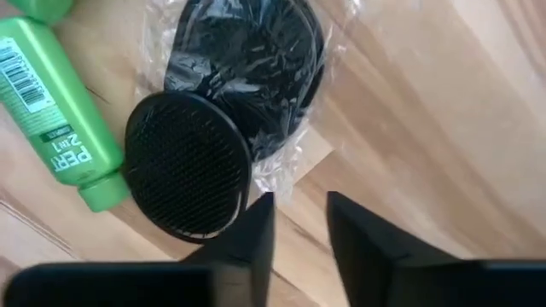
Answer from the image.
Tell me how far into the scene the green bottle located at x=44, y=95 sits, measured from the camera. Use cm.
12.5
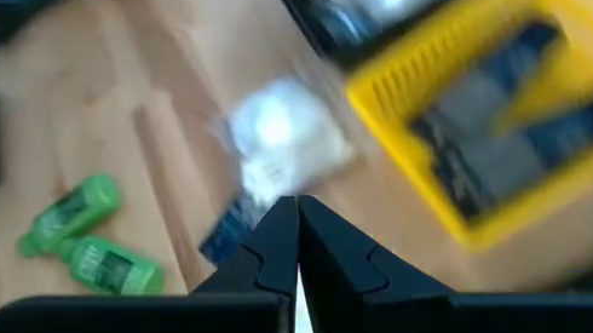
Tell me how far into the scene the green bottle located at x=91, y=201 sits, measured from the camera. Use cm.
32.9
